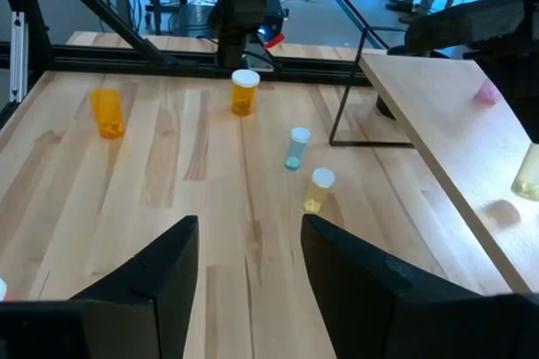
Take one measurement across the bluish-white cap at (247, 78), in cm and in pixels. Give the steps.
Real size ≈ 4.6 cm
Endpoints: (232, 78), (260, 78)
Size in pixels = 260 − 232 = 28 px
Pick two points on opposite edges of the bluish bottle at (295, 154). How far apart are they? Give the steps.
Real size ≈ 6.5 cm
Endpoints: (292, 171), (302, 128)
Size in pixels = √((302 − 292)² + (171 − 128)²) = 44 px
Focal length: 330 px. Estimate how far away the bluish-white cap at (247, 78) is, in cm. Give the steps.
Distance from the camera = focal length × real size / size in pixels = 330 × 4.6 / 28 = 54.2 cm
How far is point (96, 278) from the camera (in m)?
0.339
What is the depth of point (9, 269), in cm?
33.7
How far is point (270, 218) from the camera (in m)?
0.410
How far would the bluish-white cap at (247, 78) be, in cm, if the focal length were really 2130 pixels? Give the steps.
Distance from the camera = focal length × real size / size in pixels = 2130 × 4.6 / 28 = 349.9 cm
